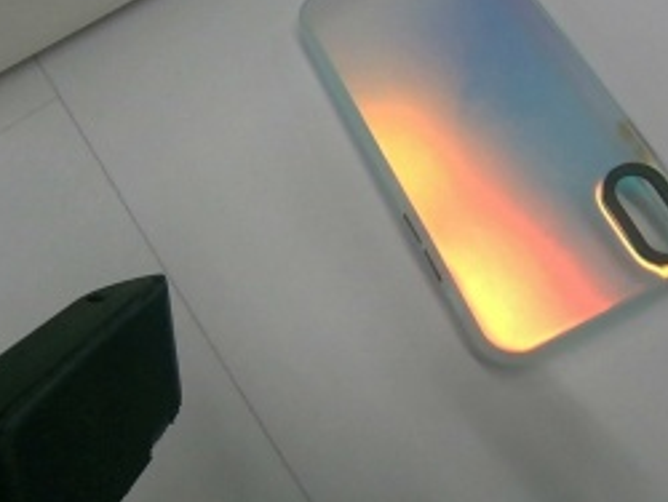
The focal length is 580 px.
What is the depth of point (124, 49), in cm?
21.1
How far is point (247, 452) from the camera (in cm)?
15.9
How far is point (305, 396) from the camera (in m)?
0.164
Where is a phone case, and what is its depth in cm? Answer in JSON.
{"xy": [549, 220], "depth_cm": 17.8}
